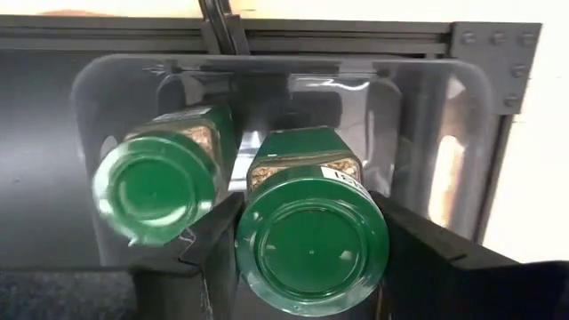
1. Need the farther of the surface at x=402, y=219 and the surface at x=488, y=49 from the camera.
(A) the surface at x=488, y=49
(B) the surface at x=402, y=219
A
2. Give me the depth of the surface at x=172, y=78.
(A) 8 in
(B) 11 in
A
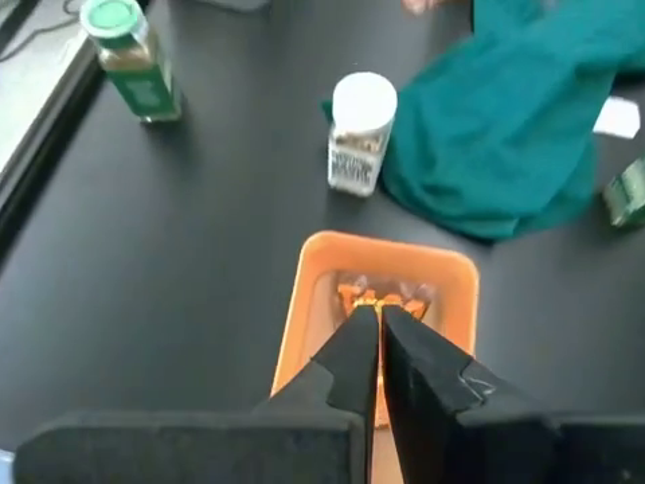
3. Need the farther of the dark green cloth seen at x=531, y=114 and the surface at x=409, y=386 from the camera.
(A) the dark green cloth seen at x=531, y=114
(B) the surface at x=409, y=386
A
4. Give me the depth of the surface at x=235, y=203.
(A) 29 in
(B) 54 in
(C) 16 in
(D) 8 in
C
